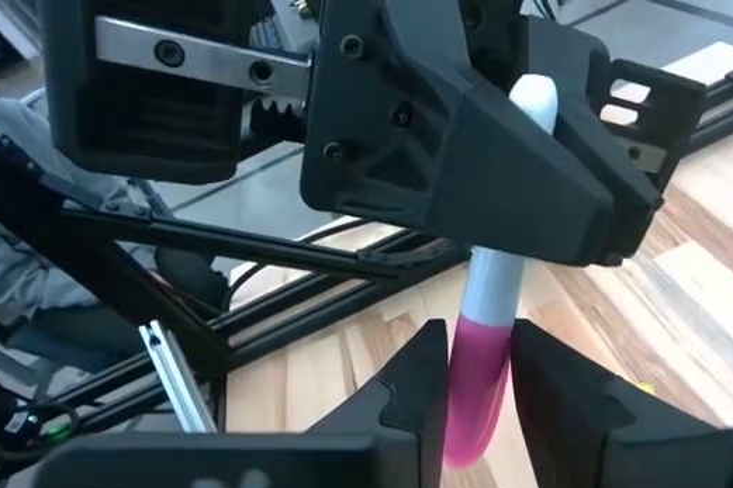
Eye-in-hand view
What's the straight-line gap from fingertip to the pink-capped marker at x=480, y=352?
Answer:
Approximately 0.6 inches.
